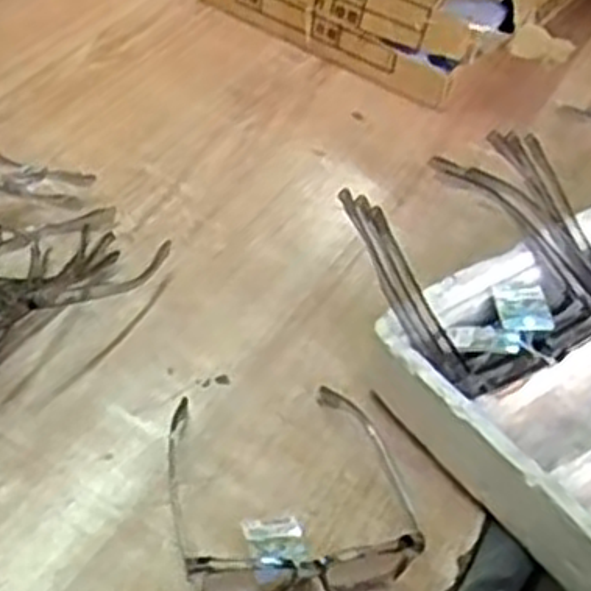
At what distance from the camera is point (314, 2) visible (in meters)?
1.015

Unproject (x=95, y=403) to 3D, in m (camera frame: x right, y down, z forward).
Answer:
(-0.139, 0.075, 0.700)

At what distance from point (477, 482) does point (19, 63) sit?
607 millimetres

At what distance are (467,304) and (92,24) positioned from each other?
1.781 feet

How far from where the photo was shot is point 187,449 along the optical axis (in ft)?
2.219

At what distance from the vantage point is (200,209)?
2.801ft

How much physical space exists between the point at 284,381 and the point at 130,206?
227mm

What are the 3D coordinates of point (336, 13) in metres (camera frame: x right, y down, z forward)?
(0.041, -0.286, 1.010)

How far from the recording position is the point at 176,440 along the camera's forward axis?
670 mm

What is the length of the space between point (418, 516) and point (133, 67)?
0.543m

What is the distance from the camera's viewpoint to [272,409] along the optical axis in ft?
2.341

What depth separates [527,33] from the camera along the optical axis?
38.39 inches

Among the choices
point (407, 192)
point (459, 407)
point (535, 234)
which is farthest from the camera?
point (407, 192)

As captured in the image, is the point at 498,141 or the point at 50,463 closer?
the point at 50,463

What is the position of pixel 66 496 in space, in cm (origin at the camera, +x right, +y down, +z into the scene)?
(-14.6, 12.8, 63.9)

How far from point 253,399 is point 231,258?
0.479ft

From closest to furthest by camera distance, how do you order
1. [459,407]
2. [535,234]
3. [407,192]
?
[459,407]
[535,234]
[407,192]

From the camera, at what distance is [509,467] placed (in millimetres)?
637

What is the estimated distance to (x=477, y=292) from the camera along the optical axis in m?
0.747

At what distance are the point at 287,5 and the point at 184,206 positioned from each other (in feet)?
0.991

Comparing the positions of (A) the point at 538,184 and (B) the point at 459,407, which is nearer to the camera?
(B) the point at 459,407

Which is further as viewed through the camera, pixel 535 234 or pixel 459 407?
pixel 535 234

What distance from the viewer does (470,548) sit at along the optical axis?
659mm
